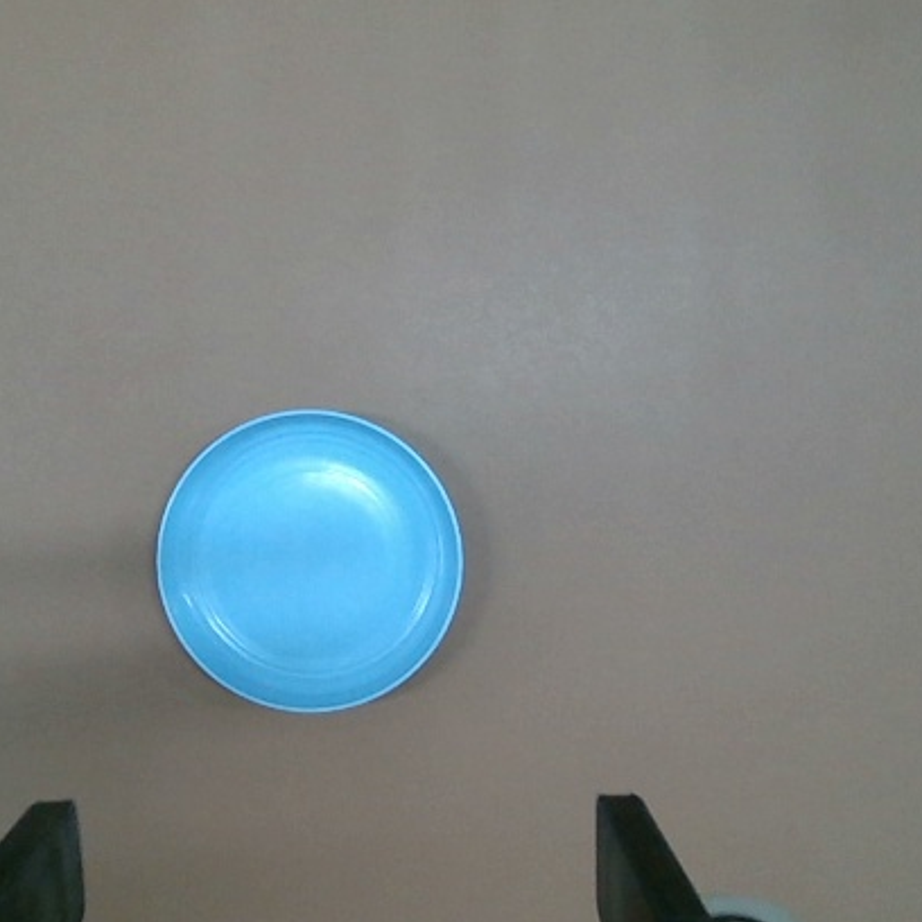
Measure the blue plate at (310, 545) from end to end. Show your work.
True size ≈ 19.7 cm
Endpoints: (157, 561), (462, 561)
Size in the image = 462 − 157 = 305 px
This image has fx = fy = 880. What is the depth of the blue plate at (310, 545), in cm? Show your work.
Depth = focal length × true size ÷ size in the image = 880 × 19.7 ÷ 305 = 56.8 cm
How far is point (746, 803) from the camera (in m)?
0.601
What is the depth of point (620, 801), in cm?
14.2
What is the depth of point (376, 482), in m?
0.579
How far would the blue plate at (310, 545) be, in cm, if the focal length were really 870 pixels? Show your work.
Depth = focal length × true size ÷ size in the image = 870 × 19.7 ÷ 305 = 56.2 cm
